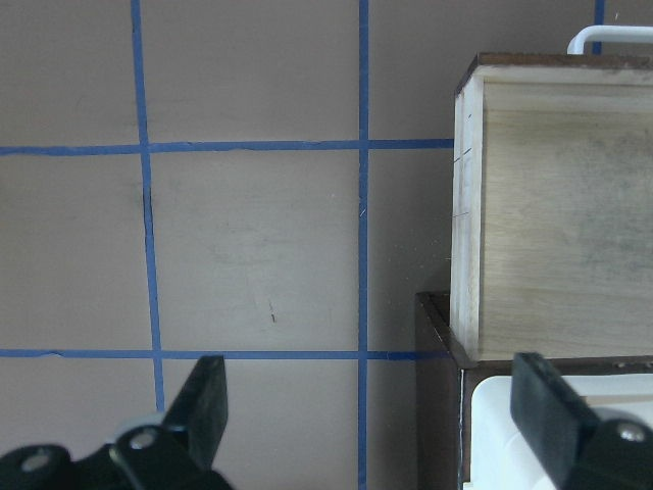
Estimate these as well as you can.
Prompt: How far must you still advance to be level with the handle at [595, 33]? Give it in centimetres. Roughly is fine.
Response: The approach-axis offset between the TCP and the handle at [595, 33] is 25 centimetres.

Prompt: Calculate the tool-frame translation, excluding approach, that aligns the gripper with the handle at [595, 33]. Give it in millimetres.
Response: To line the gripper up with the handle at [595, 33] in its own frame, it should move 184 millimetres right and 155 millimetres up.

